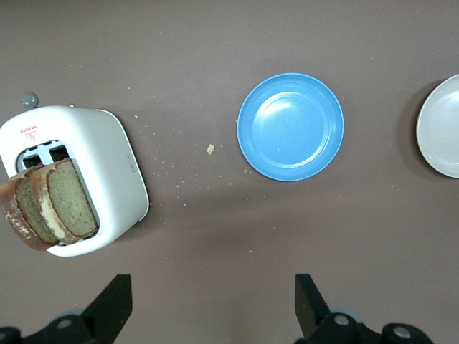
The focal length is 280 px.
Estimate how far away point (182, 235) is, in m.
0.573
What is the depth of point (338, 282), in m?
0.583
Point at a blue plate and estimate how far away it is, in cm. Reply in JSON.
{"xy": [290, 121], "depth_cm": 52.5}
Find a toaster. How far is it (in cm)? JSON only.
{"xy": [45, 135], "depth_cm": 38.6}
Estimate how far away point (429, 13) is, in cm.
50.0
